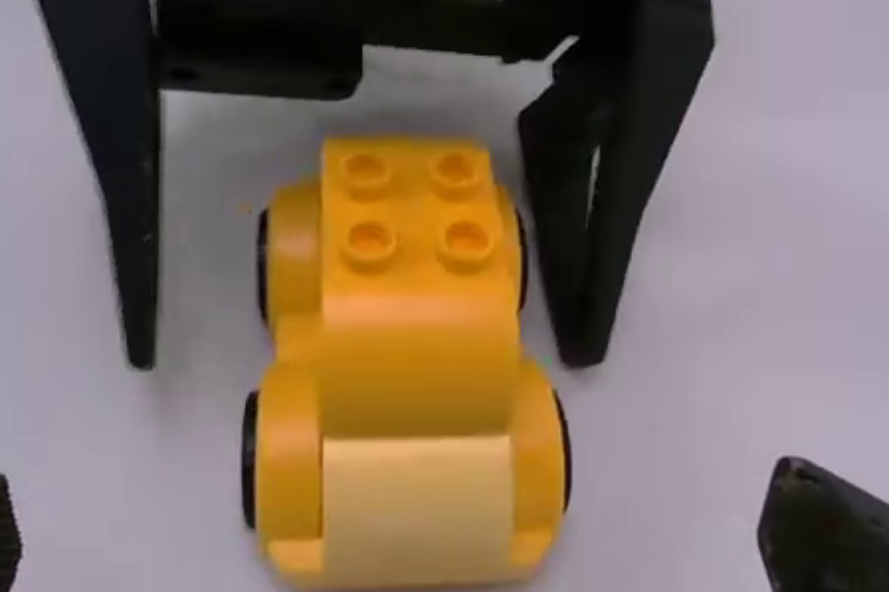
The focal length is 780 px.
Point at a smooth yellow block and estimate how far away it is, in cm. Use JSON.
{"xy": [414, 509], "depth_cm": 12.6}
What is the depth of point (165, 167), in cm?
22.1
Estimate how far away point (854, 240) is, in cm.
21.5
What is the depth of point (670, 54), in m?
0.162
